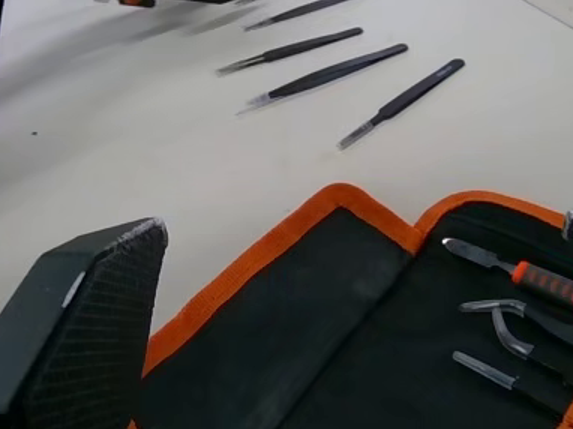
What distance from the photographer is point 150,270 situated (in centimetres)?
9.9

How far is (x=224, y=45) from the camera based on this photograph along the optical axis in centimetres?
43.5

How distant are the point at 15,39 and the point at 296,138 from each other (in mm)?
327

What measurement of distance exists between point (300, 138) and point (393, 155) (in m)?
0.057

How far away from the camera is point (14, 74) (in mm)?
466

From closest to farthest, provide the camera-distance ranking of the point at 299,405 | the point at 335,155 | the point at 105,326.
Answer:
1. the point at 105,326
2. the point at 299,405
3. the point at 335,155

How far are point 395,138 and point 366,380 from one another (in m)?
0.147

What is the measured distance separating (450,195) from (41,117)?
289 millimetres

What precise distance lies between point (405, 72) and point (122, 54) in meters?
0.226

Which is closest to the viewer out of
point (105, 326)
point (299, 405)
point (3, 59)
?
point (105, 326)

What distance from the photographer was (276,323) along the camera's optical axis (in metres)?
0.237

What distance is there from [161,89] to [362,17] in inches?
6.16

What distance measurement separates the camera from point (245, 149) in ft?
1.100

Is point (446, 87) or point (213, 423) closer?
point (213, 423)

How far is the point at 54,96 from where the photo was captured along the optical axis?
424 millimetres

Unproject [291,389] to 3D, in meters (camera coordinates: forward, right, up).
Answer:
(0.215, 0.002, -0.064)

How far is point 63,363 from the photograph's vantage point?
0.065 m

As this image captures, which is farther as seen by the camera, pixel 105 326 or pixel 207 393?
pixel 207 393

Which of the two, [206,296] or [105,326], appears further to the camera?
[206,296]

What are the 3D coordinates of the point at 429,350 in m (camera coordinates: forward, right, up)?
(0.216, 0.053, -0.050)

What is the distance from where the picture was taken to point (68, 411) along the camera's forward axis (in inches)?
2.62

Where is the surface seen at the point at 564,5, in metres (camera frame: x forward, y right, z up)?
(0.379, 0.188, 0.141)

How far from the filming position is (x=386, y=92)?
349 millimetres
